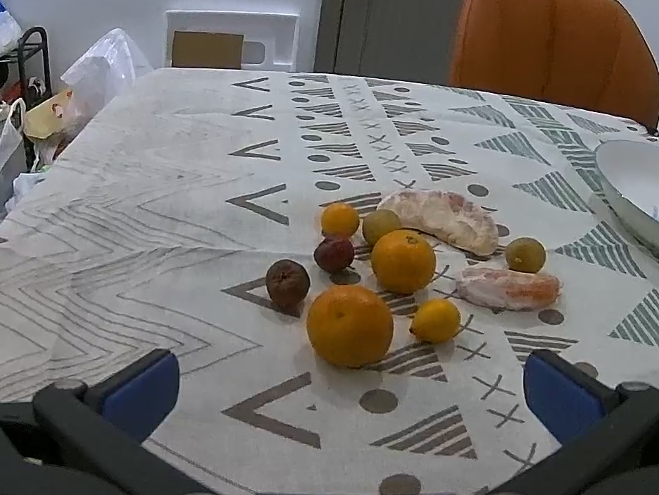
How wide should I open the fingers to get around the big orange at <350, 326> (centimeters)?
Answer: 4.3 centimeters
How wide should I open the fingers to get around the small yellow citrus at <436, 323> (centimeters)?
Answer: 2.7 centimeters
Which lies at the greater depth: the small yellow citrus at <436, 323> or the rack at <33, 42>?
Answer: The rack
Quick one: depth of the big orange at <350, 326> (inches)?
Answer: 9.8 inches
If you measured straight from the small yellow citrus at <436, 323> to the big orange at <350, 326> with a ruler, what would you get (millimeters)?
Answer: 56 millimeters
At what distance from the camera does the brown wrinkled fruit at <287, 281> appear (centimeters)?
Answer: 28.7 centimeters
